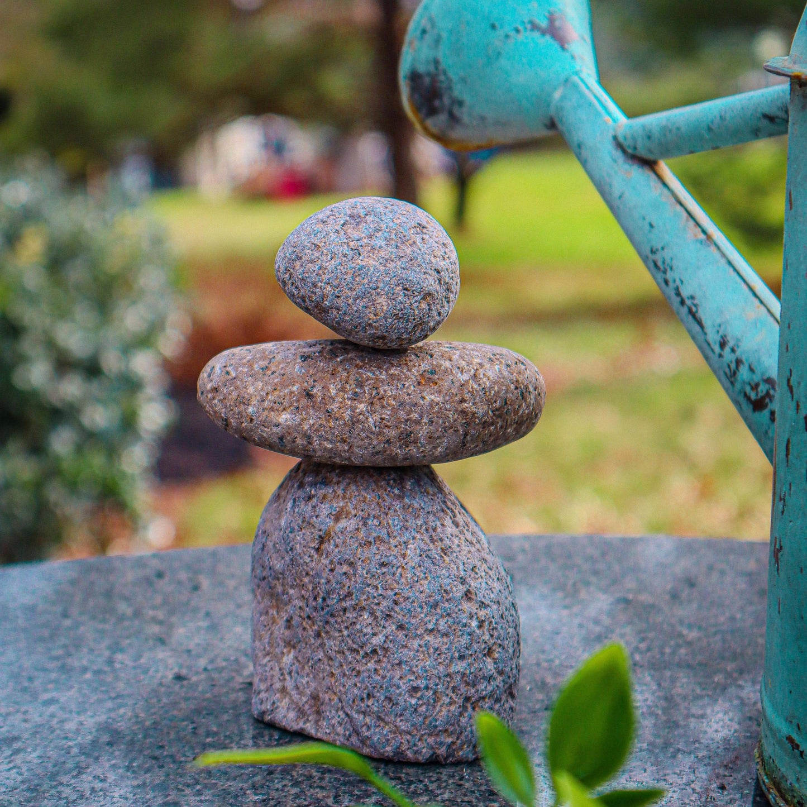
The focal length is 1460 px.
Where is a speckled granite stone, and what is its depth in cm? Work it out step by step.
Position in the image: (373, 400)
Edges: (199, 395), (542, 402)
Span in pixels = sqrt((542 - 199)^2 + (402 - 395)^2) = 343 px
Actual span: about 14.7 cm
Distance = focal length * actual span / span in pixels = 1460 * 14.7 / 343 = 62.6 cm
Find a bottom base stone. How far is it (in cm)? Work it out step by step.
Position in the image: (378, 614)
Edges: (304, 462), (451, 759)
Span in pixels = sqrt((451 - 304)^2 + (759 - 462)^2) = 331 px
Actual span: about 14.6 cm
Distance = focal length * actual span / span in pixels = 1460 * 14.6 / 331 = 64.4 cm
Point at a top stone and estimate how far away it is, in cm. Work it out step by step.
Position in the image: (371, 270)
Edges: (277, 253), (458, 290)
Span in pixels = sqrt((458 - 277)^2 + (290 - 253)^2) = 185 px
Actual span: about 7.8 cm
Distance = focal length * actual span / span in pixels = 1460 * 7.8 / 185 = 61.6 cm
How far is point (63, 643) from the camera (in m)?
0.74
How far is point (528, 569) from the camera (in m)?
0.84
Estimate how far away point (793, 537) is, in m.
0.57
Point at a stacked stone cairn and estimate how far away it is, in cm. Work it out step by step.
Position in the image: (376, 495)
Edges: (360, 201), (392, 758)
Span in pixels = sqrt((392 - 360)^2 + (758 - 201)^2) = 558 px
Actual span: about 24.2 cm
Distance = focal length * actual span / span in pixels = 1460 * 24.2 / 558 = 63.3 cm
